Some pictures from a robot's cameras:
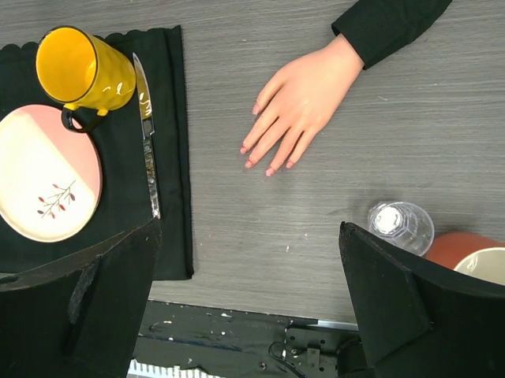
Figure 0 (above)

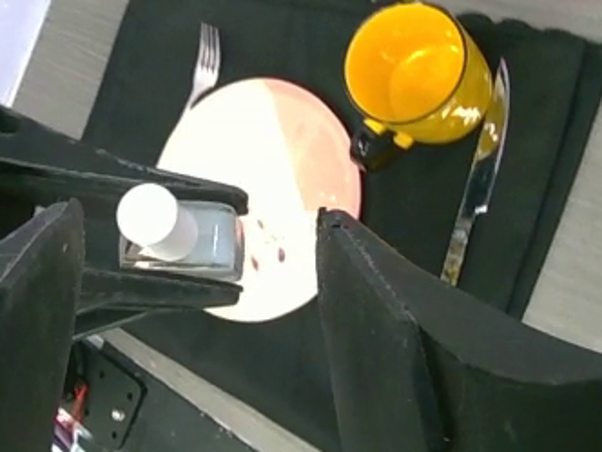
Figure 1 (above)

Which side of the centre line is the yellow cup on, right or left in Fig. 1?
Right.
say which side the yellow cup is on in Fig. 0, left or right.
Left.
